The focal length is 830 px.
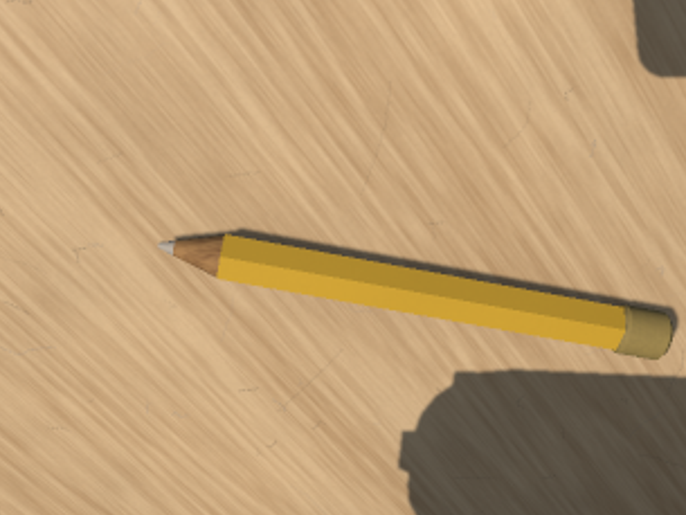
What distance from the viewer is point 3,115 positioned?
13.6cm

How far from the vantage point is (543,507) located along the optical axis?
17.9cm

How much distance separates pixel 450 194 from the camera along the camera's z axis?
0.467 ft

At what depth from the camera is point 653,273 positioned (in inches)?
5.89

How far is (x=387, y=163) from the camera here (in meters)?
0.14

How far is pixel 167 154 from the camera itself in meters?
0.14

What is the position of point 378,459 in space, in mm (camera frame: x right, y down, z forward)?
(7, 42, 173)

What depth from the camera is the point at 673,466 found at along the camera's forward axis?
0.567 ft

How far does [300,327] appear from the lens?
15.6 cm

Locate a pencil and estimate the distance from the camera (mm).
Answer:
(428, 293), 142 mm
